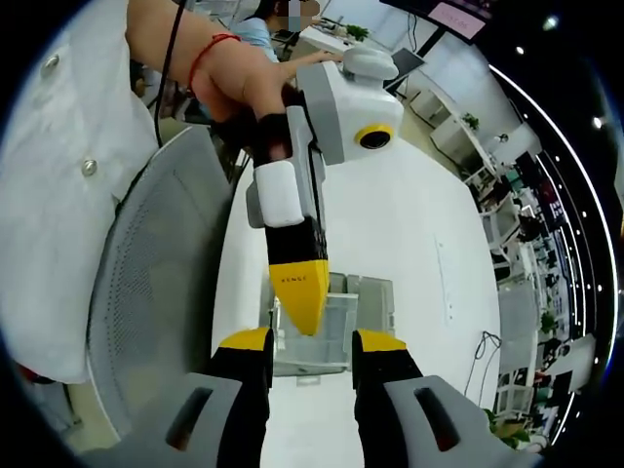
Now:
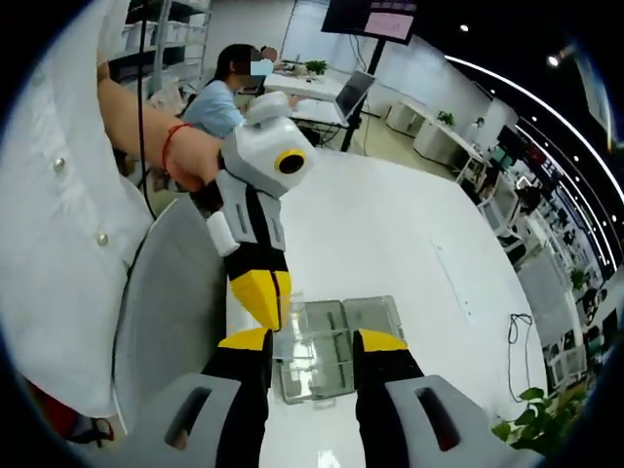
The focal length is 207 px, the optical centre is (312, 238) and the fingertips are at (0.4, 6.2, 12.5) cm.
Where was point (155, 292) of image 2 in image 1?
[146, 233]
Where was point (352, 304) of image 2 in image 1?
[354, 281]
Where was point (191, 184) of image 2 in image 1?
[220, 111]
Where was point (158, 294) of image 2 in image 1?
[149, 236]
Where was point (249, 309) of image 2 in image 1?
[288, 303]
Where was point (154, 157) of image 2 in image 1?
[178, 67]
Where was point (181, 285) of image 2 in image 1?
[177, 225]
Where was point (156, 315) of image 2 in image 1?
[143, 261]
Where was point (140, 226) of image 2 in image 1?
[142, 152]
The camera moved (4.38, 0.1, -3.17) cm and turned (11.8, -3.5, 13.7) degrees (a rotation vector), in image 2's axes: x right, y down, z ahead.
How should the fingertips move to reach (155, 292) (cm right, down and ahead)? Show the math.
Match in image 1: (146, 233)
Lens distortion: too large to triangulate
Depth by eye ≈ 21.5 cm
Right of the camera ≈ -21.4 cm
Down from the camera ≈ 7.3 cm
From the fingertips = (right, down, depth) - fingertips = (-21.4, 7.3, 21.5) - (0.4, 6.2, 12.5) = (-21.8, 1.1, 9.0) cm
Between the fingers? no
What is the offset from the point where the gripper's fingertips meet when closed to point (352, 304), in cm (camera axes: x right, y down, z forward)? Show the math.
Match in image 1: (354, 281)
Lens distortion: small
Without the rotation = (354, 281) rotated by (-11.8, 3.5, -13.7) degrees = (385, 315)
Disparity in x = 385 - 352 = 33 px
Pixels from centre = 385 - 312 = 73 px
Depth = (focal length · move right - pixels from centre · move ahead) / disparity = (207 · 4.38 - 73 · (-3.17)) / 33 = (906.66 - (-231.41)) / 33 = 1138.07 / 33 = 34.5 cm
Right of the camera ≈ 7.0 cm
Down from the camera ≈ 11.6 cm
From the fingertips = (right, down, depth) - fingertips = (7.0, 11.6, 34.5) - (0.4, 6.2, 12.5) = (6.6, 5.4, 22.0) cm
Between the fingers? no
